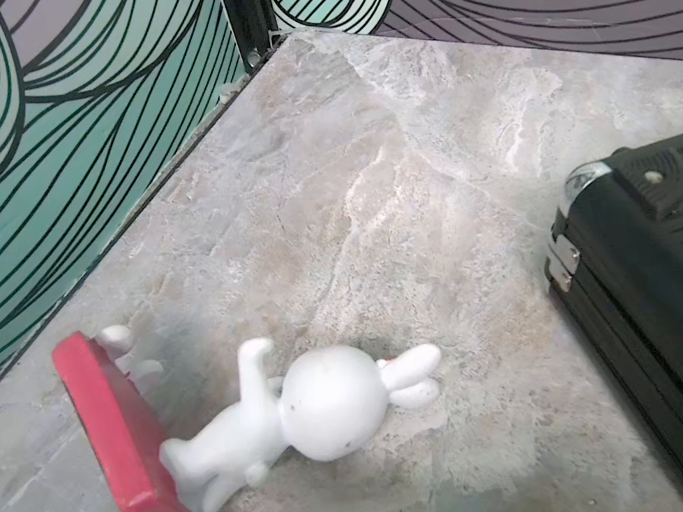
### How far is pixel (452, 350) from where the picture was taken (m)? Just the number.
0.195

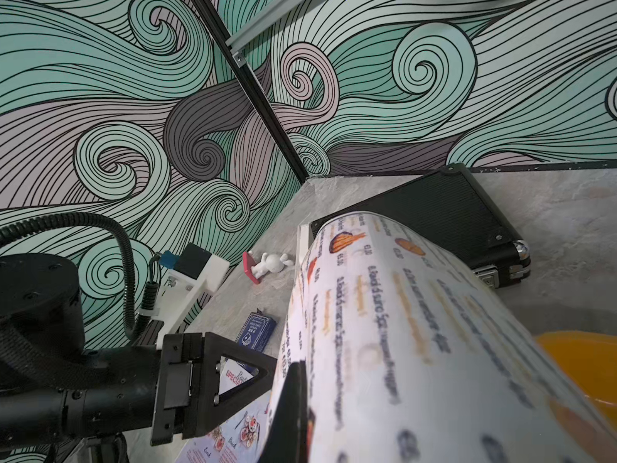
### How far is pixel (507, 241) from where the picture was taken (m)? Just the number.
0.322

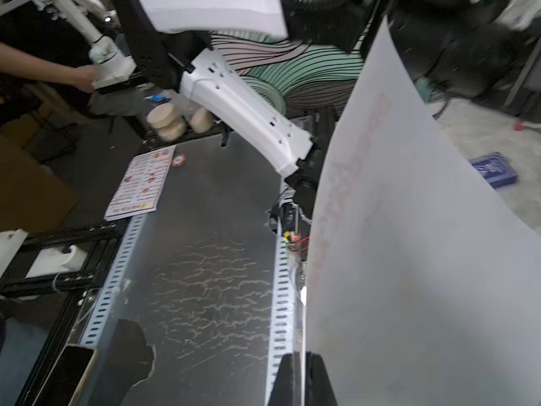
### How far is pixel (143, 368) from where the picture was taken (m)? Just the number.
0.483

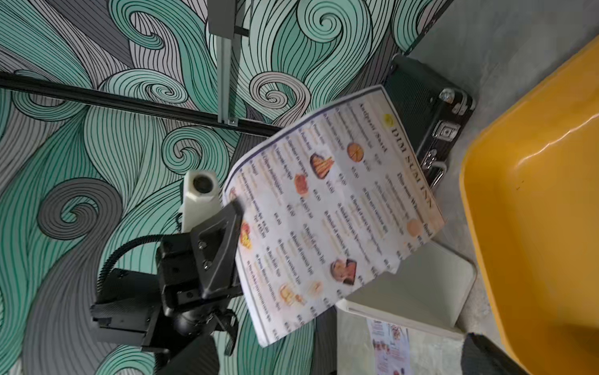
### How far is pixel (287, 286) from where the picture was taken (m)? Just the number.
0.224

